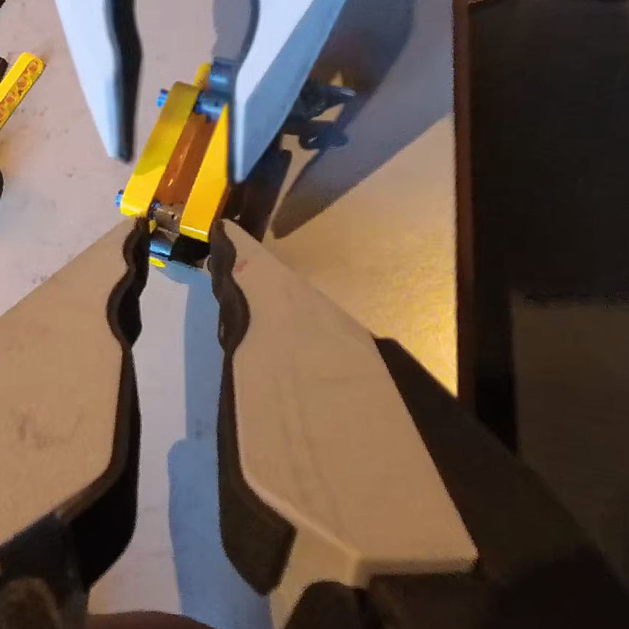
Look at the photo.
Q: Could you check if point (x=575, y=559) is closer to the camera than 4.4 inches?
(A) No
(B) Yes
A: (B) Yes
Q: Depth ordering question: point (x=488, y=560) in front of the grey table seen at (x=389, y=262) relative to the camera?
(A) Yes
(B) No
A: (A) Yes
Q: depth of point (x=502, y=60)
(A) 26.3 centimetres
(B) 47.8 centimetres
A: (A) 26.3 centimetres
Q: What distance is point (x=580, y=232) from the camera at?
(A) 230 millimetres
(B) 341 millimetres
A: (A) 230 millimetres
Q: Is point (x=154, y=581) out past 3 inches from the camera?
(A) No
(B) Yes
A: (B) Yes
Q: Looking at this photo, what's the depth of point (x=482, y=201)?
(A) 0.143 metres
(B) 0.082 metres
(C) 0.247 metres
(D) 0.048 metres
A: (C) 0.247 metres
